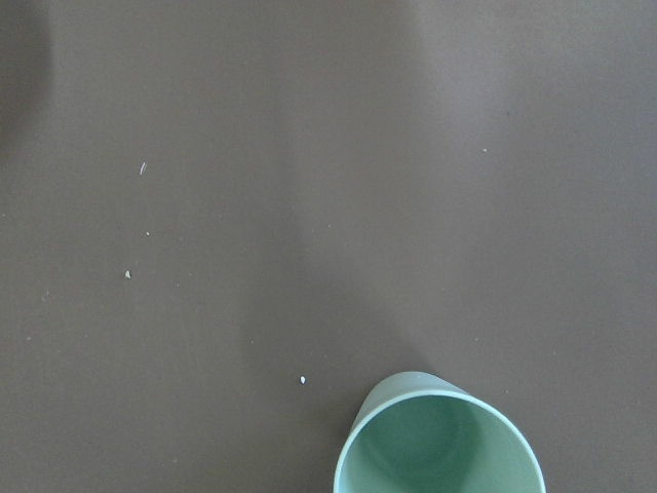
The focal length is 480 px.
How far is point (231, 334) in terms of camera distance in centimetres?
26.1

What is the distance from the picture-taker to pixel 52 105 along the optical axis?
27.4 centimetres

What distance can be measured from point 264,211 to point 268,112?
2.17 inches

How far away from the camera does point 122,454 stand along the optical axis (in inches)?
10.31

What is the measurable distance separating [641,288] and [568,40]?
5.45 inches

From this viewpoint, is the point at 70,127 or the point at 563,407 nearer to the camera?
the point at 563,407

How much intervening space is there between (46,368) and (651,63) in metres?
0.372

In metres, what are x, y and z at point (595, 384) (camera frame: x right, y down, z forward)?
(0.140, 0.071, 0.249)

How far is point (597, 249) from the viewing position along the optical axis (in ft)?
0.829

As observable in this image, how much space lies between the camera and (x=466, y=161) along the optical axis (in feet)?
0.850

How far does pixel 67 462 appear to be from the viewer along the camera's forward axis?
0.263m

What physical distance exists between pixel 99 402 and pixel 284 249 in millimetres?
133

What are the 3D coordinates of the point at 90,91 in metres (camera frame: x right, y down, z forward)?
(-0.136, -0.090, 0.273)

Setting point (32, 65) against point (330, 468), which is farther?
point (32, 65)

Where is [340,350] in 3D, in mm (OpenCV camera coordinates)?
(6, 55, 258)

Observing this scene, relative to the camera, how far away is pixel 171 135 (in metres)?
0.269

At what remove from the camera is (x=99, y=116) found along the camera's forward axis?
27.2 cm

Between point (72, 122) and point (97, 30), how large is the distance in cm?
5.5

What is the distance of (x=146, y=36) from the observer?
27.2 cm

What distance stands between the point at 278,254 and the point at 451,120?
119mm
